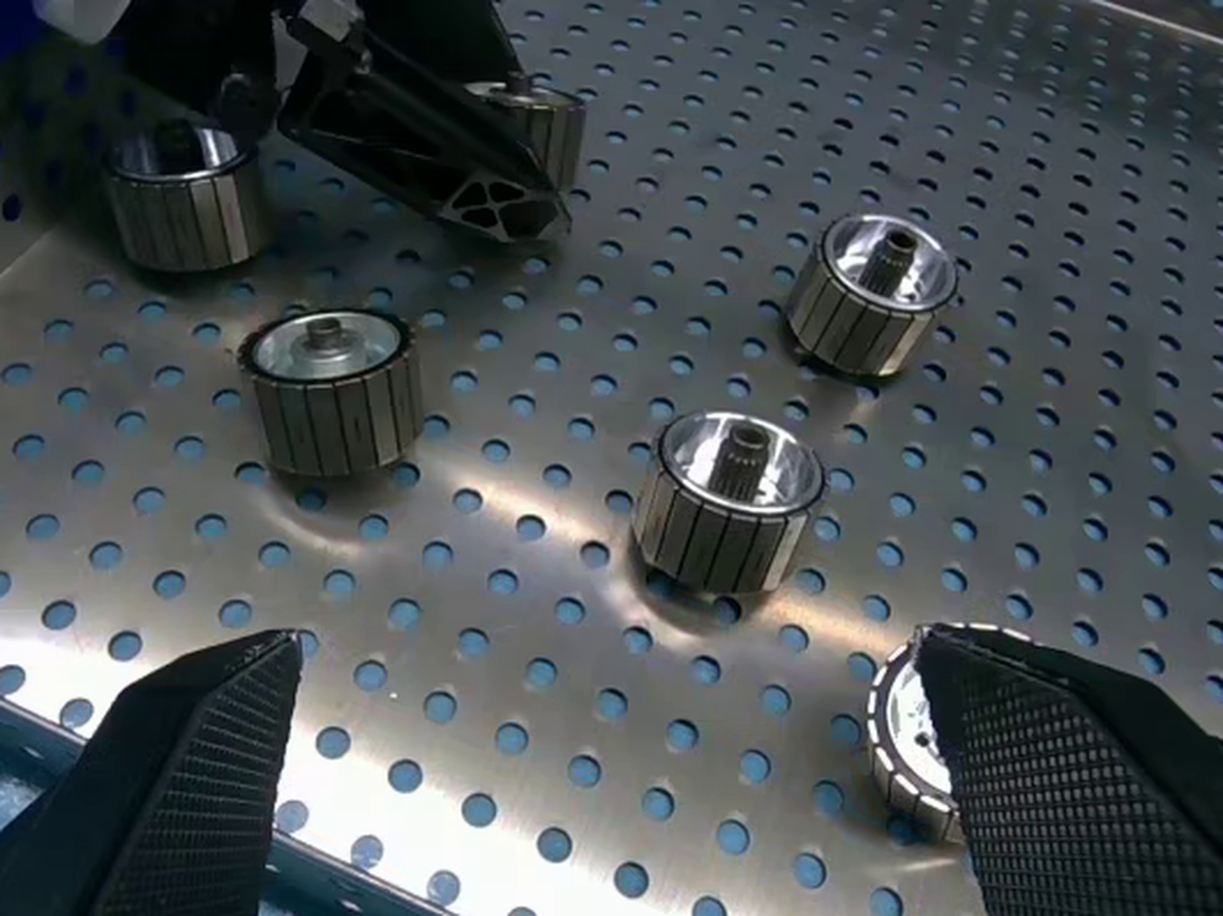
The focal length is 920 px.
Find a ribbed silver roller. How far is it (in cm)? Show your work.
Pixel: (730, 494)
Opposite edges: (699, 589), (756, 418)
Span in the image = √((756 − 699)² + (589 − 418)²) = 180 px
Physical span ≈ 3.9 cm
Depth = focal length × physical span / span in the image = 920 × 3.9 / 180 = 19.9 cm
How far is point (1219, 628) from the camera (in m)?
0.223
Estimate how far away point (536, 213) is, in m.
0.246
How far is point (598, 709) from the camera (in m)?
0.190
